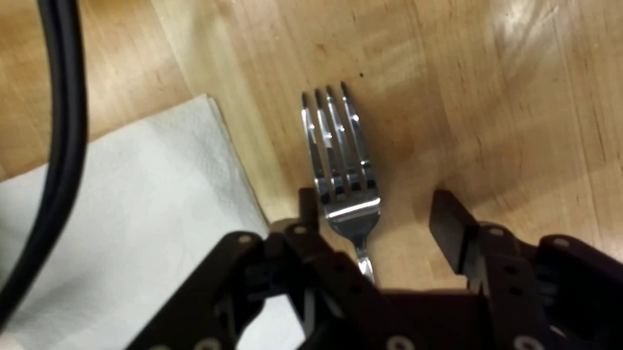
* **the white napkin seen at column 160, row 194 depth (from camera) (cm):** 17.8
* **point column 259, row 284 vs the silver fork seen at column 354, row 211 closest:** point column 259, row 284
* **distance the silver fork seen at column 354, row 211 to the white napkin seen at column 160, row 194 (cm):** 9.6
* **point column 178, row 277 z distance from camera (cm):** 19.1
